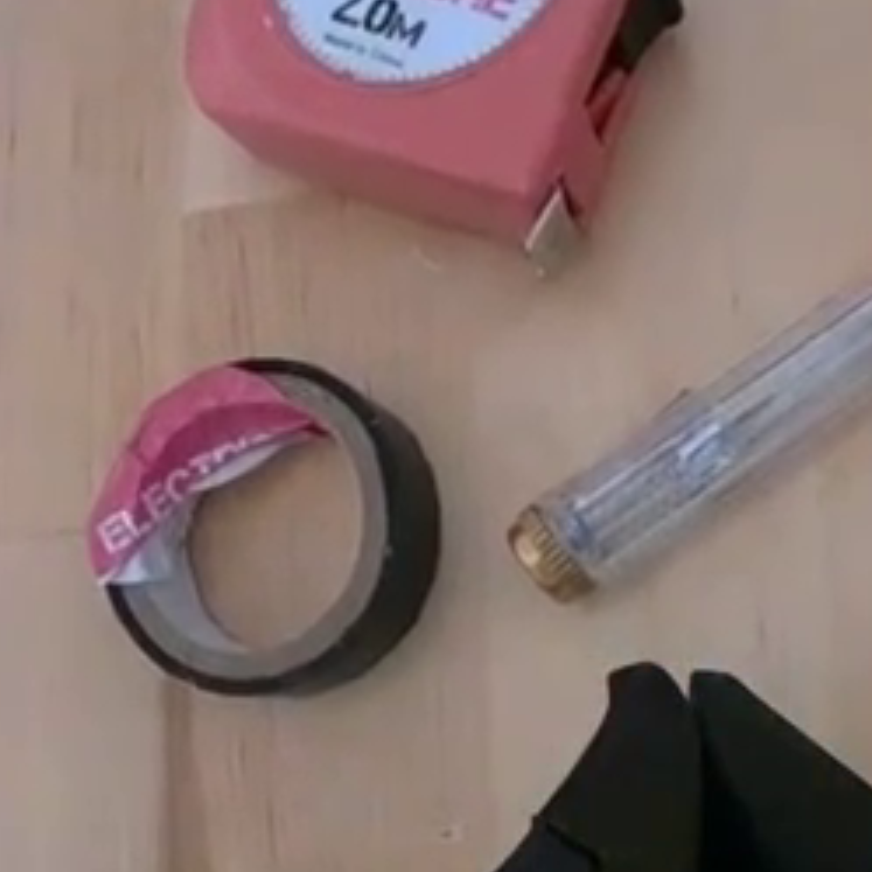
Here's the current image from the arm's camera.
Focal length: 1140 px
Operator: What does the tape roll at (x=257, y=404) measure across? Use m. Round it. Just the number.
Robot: 0.04
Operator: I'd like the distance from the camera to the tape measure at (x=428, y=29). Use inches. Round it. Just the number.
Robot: 6
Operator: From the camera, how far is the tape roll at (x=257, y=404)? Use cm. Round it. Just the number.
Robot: 15
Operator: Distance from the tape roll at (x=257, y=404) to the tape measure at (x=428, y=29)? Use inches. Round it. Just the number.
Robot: 2
